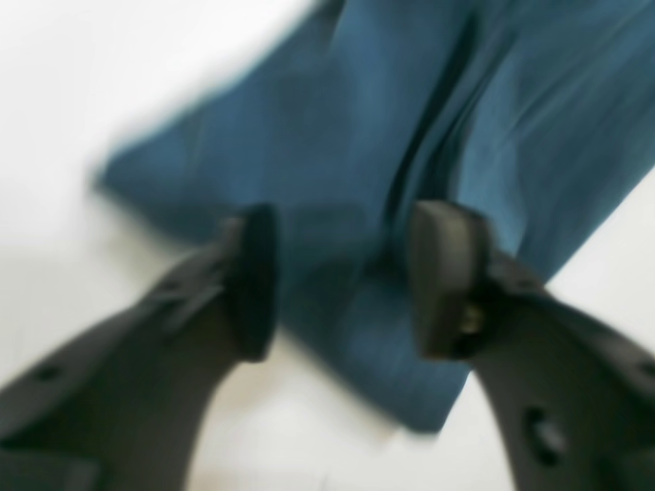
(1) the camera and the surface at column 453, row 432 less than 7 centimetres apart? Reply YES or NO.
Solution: NO
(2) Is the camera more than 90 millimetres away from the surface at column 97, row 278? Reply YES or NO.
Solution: YES
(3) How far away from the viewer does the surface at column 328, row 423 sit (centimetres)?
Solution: 17.3 centimetres
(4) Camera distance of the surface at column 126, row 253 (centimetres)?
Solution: 16.2 centimetres
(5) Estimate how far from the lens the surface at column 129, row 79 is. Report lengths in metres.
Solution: 0.155 metres
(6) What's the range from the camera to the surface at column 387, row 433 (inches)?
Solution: 6.9 inches
